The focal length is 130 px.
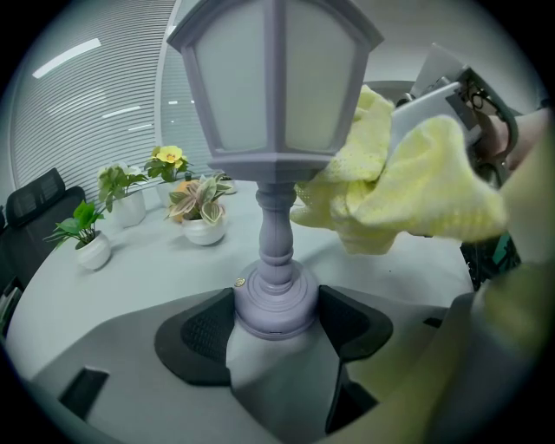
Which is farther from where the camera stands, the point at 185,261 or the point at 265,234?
the point at 185,261

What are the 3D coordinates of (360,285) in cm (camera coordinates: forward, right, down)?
(12.1, 9.1, 6.9)

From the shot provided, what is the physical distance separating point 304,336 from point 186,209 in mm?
164

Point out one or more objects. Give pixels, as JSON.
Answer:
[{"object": "bunched cloth", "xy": [398, 187]}]

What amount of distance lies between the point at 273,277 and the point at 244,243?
0.12 metres

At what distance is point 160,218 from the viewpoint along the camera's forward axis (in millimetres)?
237

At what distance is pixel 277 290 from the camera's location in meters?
0.08

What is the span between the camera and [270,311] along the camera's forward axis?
7.6 centimetres

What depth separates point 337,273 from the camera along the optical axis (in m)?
0.14

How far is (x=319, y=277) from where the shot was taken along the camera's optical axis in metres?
0.13

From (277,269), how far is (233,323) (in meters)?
0.06

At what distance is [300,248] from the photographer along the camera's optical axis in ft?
0.58

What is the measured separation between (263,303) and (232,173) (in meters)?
0.08

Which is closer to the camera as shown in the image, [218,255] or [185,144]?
[218,255]

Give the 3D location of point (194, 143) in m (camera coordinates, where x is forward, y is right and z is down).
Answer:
(0.593, -0.460, -0.442)

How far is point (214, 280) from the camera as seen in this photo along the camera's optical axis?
0.403 feet

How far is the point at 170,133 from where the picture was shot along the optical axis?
1.600ft

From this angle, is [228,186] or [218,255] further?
[228,186]
